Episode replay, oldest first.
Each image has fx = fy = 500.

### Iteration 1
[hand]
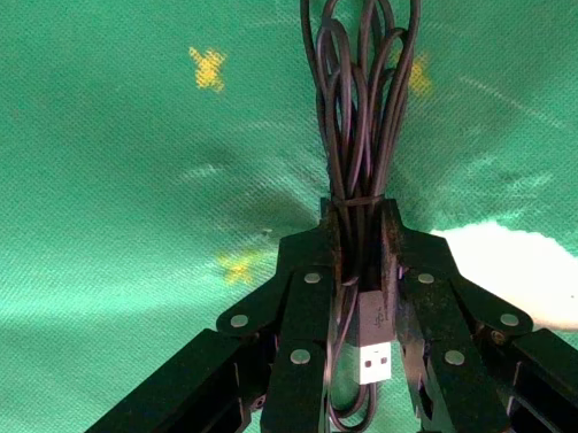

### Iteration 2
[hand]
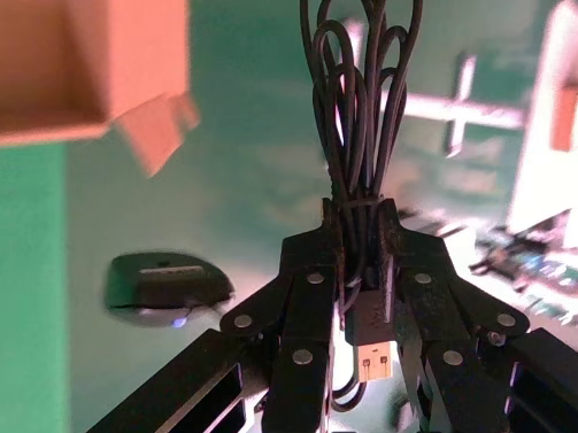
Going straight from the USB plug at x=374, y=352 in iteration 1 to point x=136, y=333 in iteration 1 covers 9cm.
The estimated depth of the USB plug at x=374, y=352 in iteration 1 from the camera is 15cm.
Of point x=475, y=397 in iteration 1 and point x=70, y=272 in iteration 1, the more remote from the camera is point x=70, y=272 in iteration 1.
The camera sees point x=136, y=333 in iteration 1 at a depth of 19cm.
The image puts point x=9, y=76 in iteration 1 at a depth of 18cm.
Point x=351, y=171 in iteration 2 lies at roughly 15cm from the camera.
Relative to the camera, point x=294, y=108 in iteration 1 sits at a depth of 17cm.
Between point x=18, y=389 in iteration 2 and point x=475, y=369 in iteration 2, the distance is 38cm.
